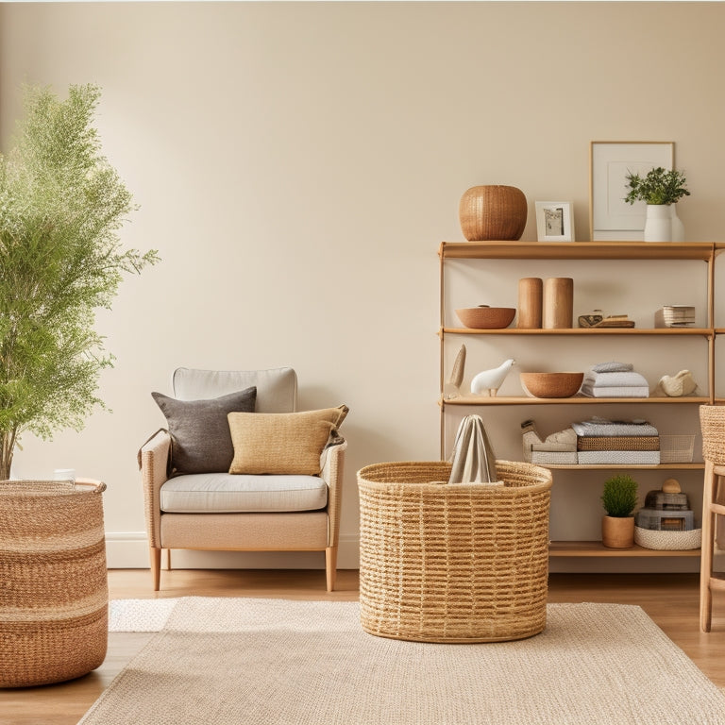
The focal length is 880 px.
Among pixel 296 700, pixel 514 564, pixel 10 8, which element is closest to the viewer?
pixel 296 700

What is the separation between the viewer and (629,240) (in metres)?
4.35

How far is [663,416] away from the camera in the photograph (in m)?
4.36

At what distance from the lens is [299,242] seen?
174 inches

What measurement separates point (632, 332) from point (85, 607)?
264cm

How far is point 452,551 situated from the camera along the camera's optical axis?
118 inches

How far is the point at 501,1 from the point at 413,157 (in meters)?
0.88

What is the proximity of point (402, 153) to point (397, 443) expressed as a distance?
1444 millimetres

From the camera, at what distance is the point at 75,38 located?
4.37m

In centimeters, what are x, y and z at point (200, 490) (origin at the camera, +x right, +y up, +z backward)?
(-68, -54, -373)

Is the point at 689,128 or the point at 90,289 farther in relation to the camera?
the point at 689,128

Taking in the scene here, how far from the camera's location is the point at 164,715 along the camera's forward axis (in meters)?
2.42

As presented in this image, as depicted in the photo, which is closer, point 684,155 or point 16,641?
point 16,641

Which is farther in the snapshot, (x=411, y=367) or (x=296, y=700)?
(x=411, y=367)

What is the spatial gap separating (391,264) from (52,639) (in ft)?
8.12

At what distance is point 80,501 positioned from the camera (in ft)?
8.64

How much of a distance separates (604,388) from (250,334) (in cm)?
173

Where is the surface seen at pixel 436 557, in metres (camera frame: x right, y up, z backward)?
(0.25, -0.66, -3.01)

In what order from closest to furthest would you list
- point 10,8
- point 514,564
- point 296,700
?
point 296,700 → point 514,564 → point 10,8

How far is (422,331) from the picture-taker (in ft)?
14.4

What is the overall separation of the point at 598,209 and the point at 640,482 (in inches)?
53.8

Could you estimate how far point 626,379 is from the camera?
403cm

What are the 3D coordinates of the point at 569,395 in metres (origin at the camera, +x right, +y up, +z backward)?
(0.95, -0.15, -4.04)
